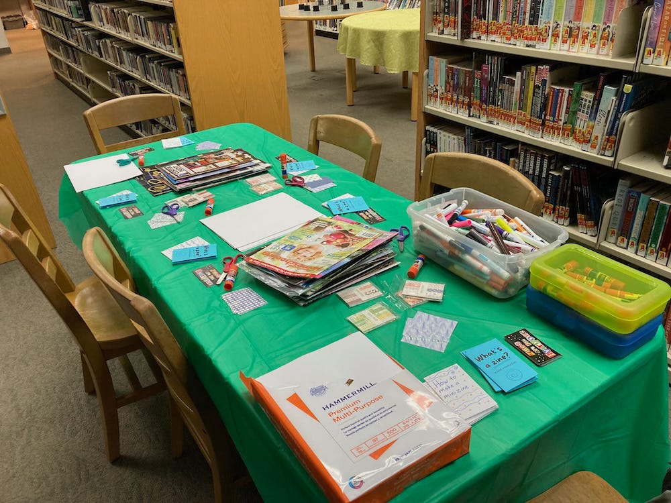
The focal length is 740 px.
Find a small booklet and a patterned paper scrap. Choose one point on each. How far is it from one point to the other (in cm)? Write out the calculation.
Small booklet: pixel (500, 366), depth ≈ 120.1 cm
Patterned paper scrap: pixel (372, 317), depth ≈ 133.1 cm
Offset across the image ≈ 21.4 cm
Depth offset = 133.1 - 120.1 = 13.0 cm
Straight-line distance = sqrt(offset across the image^2 + depth offset^2) = sqrt(21.4^2 + 13.0^2) = 25.0 cm
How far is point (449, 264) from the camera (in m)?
1.431
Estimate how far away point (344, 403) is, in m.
1.106
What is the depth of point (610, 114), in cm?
187.7
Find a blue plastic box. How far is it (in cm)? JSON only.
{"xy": [590, 326], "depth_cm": 121.6}
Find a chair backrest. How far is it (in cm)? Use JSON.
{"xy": [150, 332], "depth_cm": 125.5}
